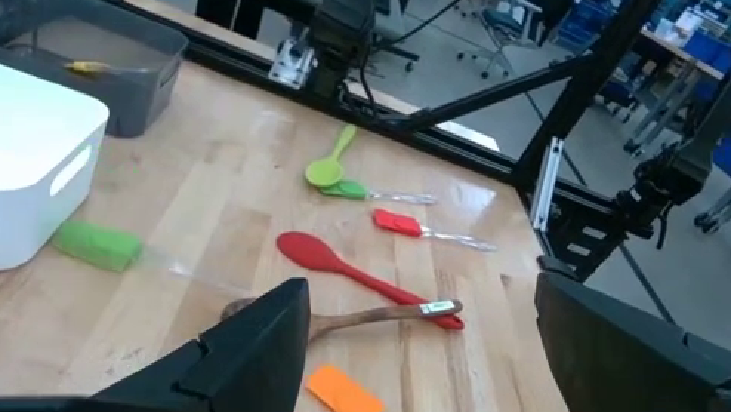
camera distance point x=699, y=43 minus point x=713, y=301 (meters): 0.72
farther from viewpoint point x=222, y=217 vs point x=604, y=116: point x=604, y=116
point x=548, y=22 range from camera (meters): 4.47
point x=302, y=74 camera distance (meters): 0.75
